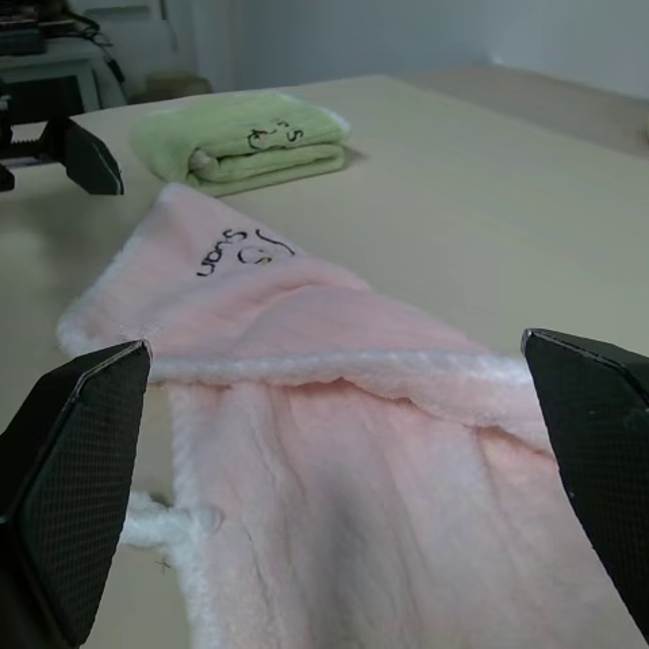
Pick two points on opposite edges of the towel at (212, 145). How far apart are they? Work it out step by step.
True size: about 16.8 cm
Opposite edges: (142, 160), (343, 120)
Size in the image = sqrt((343 - 142)^2 + (160 - 120)^2) = 205 px
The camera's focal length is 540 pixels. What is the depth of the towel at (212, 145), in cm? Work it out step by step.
Distance = focal length * true size / size in the image = 540 * 16.8 / 205 = 44.3 cm
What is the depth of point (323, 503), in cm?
18.5
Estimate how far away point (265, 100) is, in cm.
49.1
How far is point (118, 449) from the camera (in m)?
0.08
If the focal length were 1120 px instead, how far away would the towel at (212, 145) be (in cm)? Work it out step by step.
Distance = focal length * true size / size in the image = 1120 * 16.8 / 205 = 91.8 cm
